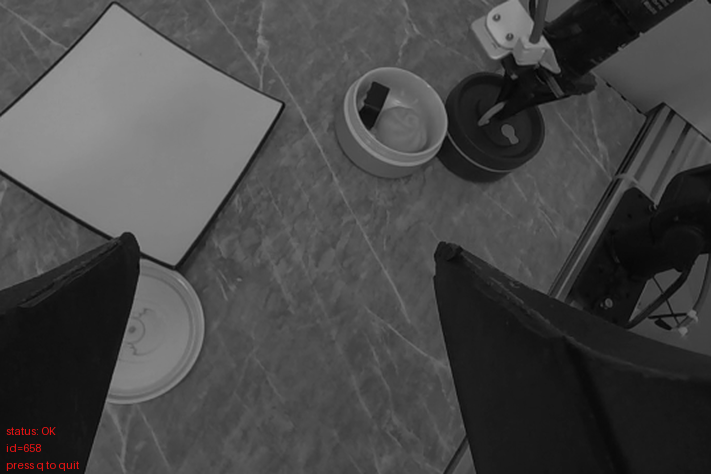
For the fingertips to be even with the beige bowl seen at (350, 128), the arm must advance 309 mm.
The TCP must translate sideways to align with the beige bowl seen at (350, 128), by 48 mm right.
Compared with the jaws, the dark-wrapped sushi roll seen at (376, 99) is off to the right.
